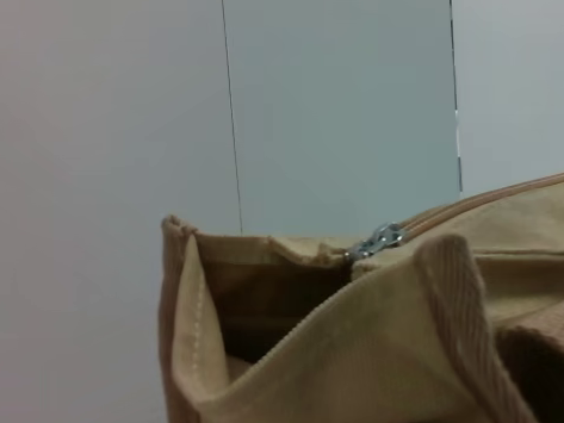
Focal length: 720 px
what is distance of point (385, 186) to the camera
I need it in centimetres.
86
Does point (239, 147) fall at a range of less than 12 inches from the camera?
No
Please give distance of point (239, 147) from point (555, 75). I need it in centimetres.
48
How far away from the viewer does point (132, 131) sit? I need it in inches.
23
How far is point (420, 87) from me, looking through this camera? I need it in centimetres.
94
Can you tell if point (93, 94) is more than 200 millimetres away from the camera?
Yes
